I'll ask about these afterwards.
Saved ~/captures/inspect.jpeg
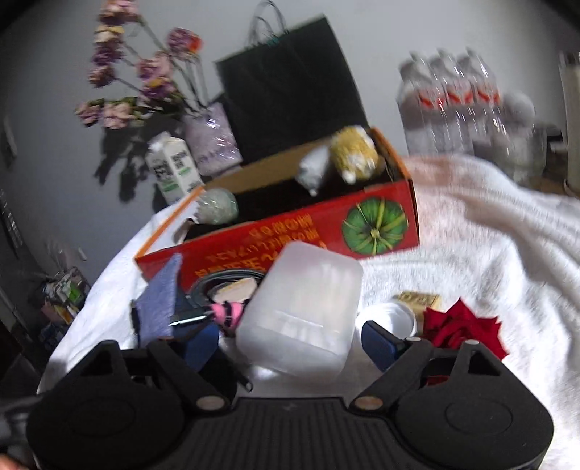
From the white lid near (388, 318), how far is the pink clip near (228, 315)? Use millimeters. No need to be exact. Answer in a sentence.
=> A string stretched from the white lid near (388, 318) to the pink clip near (228, 315) would measure 116 mm.
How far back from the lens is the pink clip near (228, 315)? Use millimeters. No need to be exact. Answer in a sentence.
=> The distance between the lens and the pink clip near (228, 315) is 192 mm.
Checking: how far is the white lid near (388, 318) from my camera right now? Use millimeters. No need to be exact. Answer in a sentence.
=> Judging by eye, the white lid near (388, 318) is 180 mm from the camera.
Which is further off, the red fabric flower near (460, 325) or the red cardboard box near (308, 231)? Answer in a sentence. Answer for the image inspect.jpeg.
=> Of the two, the red fabric flower near (460, 325) and the red cardboard box near (308, 231), the farther is the red cardboard box.
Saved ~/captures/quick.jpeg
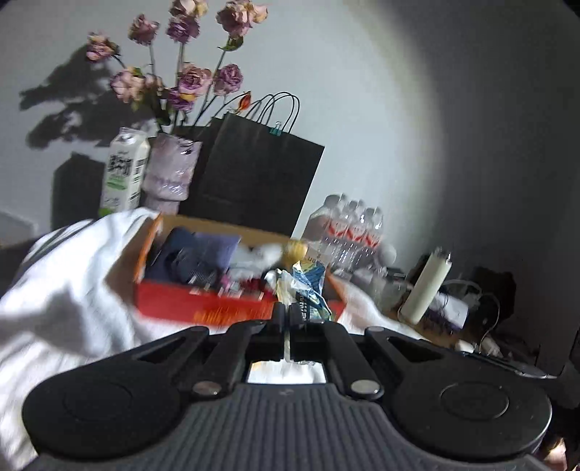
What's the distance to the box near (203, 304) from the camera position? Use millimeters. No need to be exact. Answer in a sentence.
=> The z-distance from the camera to the box near (203, 304) is 354 mm.
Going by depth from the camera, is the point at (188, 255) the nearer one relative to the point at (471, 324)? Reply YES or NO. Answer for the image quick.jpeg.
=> YES
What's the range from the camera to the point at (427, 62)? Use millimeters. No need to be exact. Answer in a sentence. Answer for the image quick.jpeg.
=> The photo places the point at (427, 62) at a depth of 659 mm.
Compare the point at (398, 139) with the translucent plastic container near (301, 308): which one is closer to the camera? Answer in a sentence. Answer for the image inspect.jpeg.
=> Between the translucent plastic container near (301, 308) and the point at (398, 139), the nearer to the camera turns out to be the translucent plastic container near (301, 308).
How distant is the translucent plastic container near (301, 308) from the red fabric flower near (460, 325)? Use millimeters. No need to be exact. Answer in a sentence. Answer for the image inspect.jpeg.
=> The real-world distance between the red fabric flower near (460, 325) and the translucent plastic container near (301, 308) is approximately 90 mm.
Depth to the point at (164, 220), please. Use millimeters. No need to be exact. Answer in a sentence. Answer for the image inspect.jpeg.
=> Relative to the camera, the point at (164, 220) sits at a depth of 451 mm.
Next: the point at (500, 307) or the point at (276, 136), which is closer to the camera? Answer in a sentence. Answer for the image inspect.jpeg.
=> Looking at the point at (500, 307) and the point at (276, 136), what sits nearer the lens is the point at (500, 307).
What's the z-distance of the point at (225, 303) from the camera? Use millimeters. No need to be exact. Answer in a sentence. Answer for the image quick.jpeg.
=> Judging by eye, the point at (225, 303) is 362 mm from the camera.
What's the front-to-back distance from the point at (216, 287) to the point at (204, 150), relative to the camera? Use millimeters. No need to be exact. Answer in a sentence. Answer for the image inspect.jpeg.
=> With the point at (216, 287) set to zero depth, the point at (204, 150) sits at 296 mm.
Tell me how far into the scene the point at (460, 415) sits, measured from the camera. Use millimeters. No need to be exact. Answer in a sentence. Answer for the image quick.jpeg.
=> Looking through the camera, the point at (460, 415) is about 41 mm away.
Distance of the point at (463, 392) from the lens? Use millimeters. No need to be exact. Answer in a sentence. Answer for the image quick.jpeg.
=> The point at (463, 392) lies at roughly 48 mm from the camera.
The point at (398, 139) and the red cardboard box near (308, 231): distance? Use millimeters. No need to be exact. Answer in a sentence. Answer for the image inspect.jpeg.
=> The distance of the point at (398, 139) from the red cardboard box near (308, 231) is about 441 mm.
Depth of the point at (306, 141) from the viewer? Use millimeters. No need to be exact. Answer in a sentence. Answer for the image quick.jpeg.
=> Measured from the camera, the point at (306, 141) is 616 mm away.
